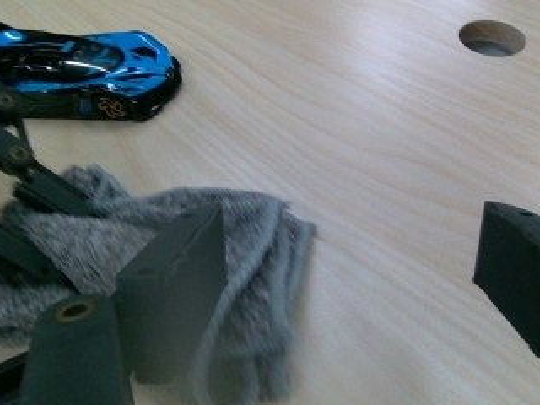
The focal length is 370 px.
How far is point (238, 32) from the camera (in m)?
0.297
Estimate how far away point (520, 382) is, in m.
0.148
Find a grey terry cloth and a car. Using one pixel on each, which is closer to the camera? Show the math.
Grey terry cloth: pixel (90, 245), depth ≈ 13.4 cm
Car: pixel (95, 76), depth ≈ 23.4 cm
Comparison: 13.4 < 23.4
Closer: grey terry cloth
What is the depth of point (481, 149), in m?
0.217
